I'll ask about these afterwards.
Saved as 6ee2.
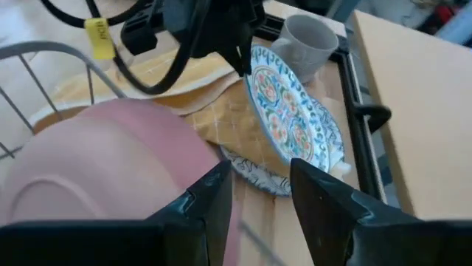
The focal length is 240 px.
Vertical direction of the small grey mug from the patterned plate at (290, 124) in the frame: up
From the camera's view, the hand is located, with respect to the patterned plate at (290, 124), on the left.
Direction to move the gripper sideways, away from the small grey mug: left.
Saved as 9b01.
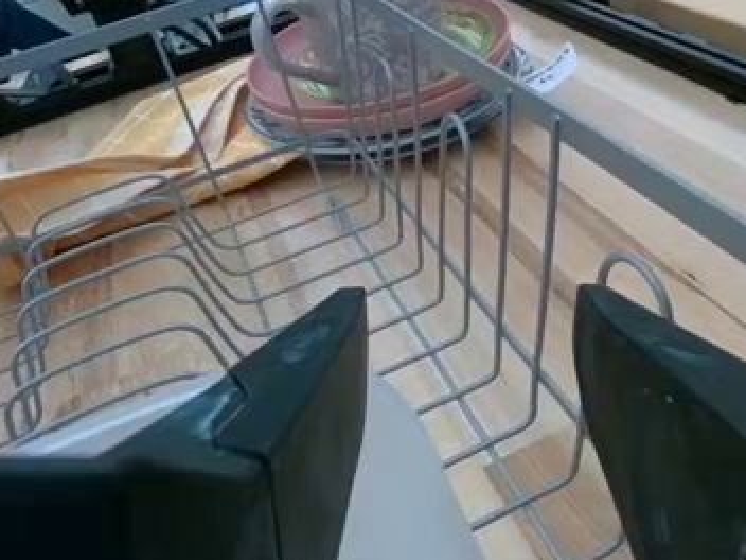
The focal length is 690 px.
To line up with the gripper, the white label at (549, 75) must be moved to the left in this image.
